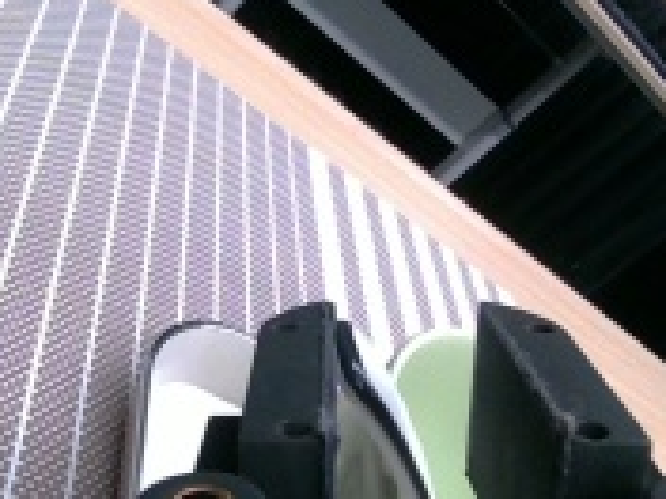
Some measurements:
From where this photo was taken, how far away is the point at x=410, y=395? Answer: Approximately 18.2cm
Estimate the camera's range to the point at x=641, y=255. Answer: Approximately 166.0cm
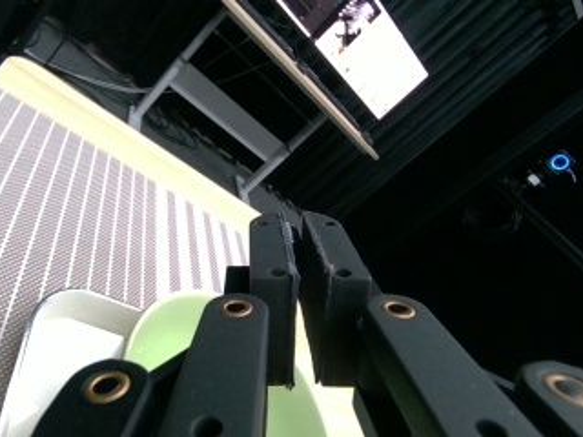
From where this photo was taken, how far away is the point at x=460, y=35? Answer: Approximately 238.7cm
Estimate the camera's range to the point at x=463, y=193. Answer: Approximately 169.9cm
